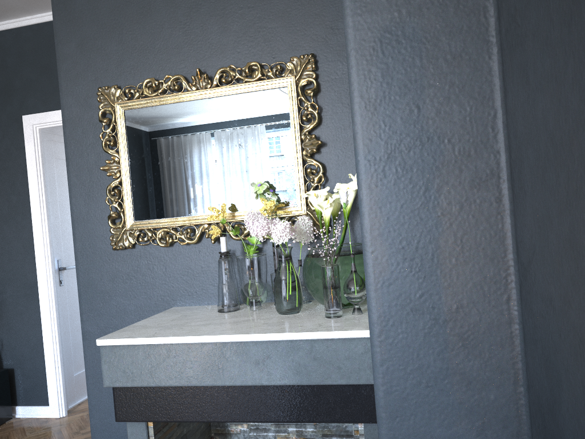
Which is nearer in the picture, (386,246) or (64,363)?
(386,246)

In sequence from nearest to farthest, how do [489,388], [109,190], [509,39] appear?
1. [509,39]
2. [489,388]
3. [109,190]

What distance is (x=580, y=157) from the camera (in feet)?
1.94

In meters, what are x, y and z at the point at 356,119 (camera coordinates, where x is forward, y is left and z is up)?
(1.06, -0.13, 0.23)

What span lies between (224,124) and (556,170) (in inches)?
68.7

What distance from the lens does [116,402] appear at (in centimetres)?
179

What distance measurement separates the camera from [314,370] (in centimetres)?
161

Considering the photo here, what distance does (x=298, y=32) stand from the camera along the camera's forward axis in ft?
7.19

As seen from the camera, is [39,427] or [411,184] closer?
[411,184]

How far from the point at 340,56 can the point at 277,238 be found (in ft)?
2.83

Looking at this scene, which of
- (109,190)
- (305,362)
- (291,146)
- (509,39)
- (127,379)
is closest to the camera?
(509,39)

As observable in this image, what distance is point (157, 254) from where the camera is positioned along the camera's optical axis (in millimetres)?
2373

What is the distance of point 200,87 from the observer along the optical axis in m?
2.27

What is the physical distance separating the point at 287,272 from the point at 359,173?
2.99 ft

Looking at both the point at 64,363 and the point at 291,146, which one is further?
the point at 64,363

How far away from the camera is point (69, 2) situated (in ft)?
7.98

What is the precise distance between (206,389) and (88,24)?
5.90 feet

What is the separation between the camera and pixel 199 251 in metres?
2.33

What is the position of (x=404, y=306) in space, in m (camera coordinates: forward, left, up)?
(1.05, -0.23, -0.16)

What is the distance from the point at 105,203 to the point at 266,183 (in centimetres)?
82

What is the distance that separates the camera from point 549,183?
0.73 meters

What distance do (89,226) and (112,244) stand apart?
6.5 inches

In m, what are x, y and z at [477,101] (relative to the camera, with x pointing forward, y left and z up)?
(1.01, -0.37, 0.25)
